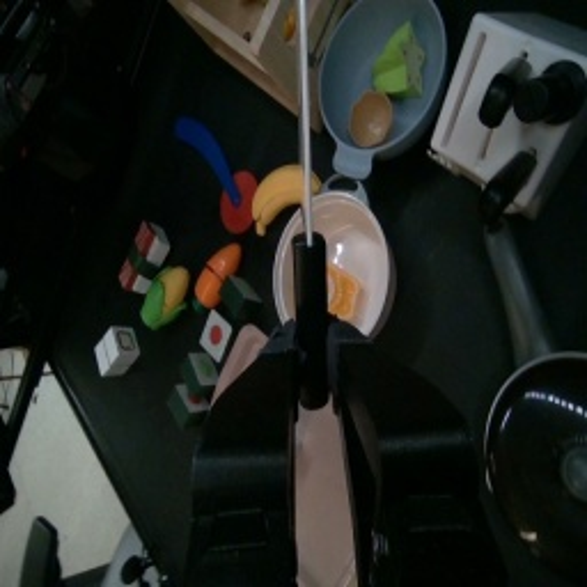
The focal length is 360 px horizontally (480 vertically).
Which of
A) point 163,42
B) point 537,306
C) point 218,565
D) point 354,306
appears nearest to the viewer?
point 218,565

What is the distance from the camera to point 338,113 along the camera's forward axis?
37.0cm

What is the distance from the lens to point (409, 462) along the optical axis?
7.2 centimetres

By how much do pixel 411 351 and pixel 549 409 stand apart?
0.12 metres

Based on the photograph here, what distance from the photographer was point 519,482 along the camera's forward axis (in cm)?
26.3

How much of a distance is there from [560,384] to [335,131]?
0.25 m

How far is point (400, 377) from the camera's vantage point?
94 millimetres

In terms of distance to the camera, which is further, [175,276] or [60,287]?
[60,287]

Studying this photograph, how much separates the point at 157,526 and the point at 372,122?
1.548ft

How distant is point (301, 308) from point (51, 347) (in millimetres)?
703

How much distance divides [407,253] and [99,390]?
1.636ft

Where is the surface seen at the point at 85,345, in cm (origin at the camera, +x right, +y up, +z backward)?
(-35.1, -6.5, -60.5)

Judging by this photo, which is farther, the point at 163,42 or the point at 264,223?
the point at 163,42

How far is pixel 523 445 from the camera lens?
26.6 centimetres

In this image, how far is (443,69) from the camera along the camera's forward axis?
0.31 metres

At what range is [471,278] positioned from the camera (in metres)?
0.33

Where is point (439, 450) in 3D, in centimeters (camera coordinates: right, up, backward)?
(3.0, -2.4, -7.3)

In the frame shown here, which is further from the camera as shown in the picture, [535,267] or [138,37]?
[138,37]

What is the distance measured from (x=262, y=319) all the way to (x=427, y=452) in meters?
0.37

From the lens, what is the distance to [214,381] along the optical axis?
44.3 centimetres

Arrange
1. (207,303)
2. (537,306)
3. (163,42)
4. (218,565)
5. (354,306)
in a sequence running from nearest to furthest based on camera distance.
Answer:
(218,565)
(537,306)
(354,306)
(207,303)
(163,42)

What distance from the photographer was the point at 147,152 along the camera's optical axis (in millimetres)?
568

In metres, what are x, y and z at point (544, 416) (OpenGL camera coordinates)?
(0.185, -0.067, -0.262)
